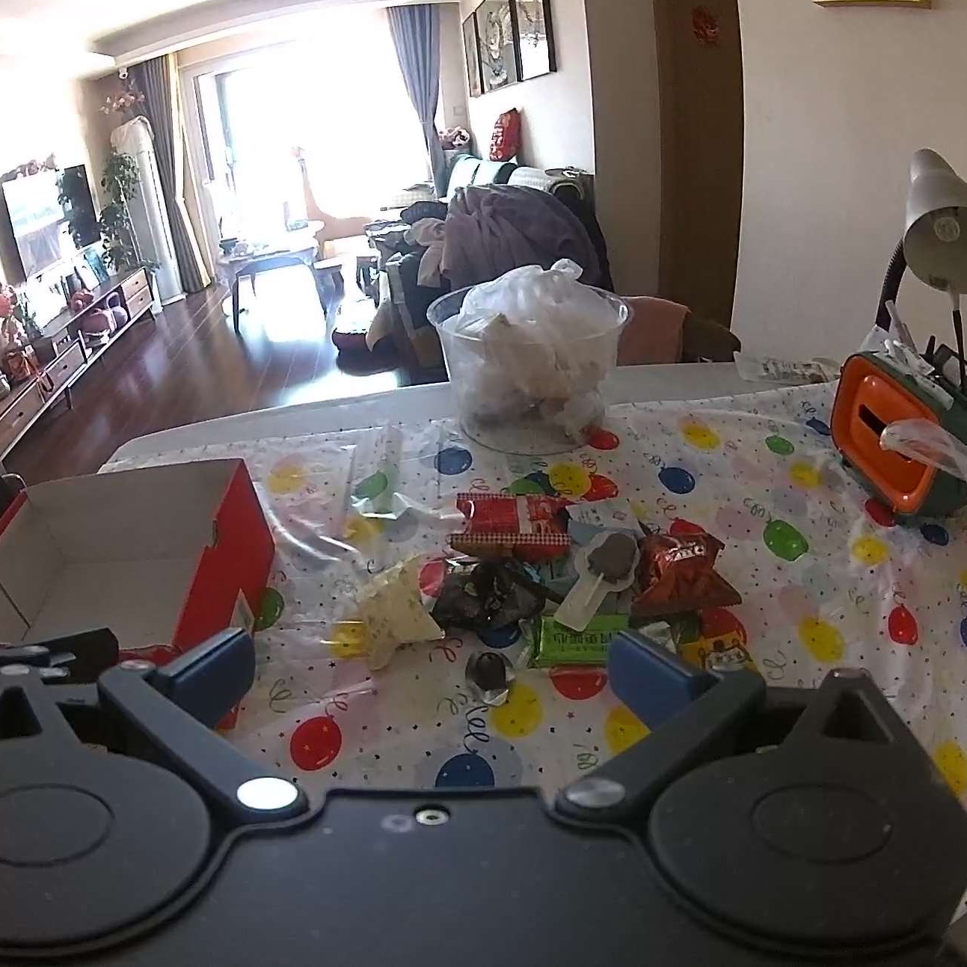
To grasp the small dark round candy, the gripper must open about 4 cm.
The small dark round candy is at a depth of 40 cm.
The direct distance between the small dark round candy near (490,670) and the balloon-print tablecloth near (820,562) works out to 34 cm.
